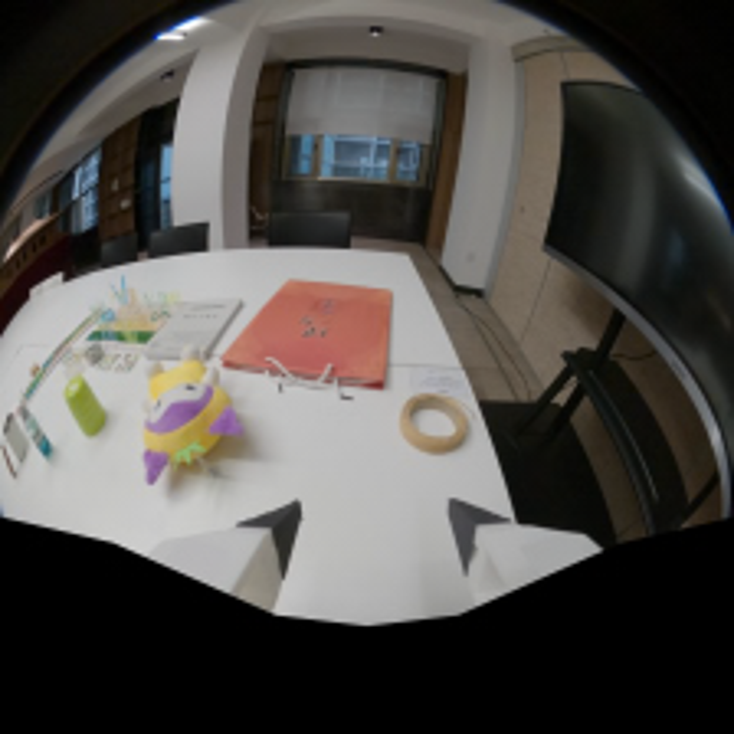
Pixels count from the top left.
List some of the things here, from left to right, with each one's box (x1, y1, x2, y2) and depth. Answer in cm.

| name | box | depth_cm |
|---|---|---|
| yellow purple plush toy | [144, 347, 242, 485] | 29.4 |
| gray book | [144, 298, 242, 360] | 55.2 |
| black chair | [147, 223, 210, 259] | 128.0 |
| red paper folder | [223, 282, 393, 387] | 57.9 |
| black chair | [269, 210, 351, 249] | 147.1 |
| beige tape roll | [400, 393, 469, 455] | 43.5 |

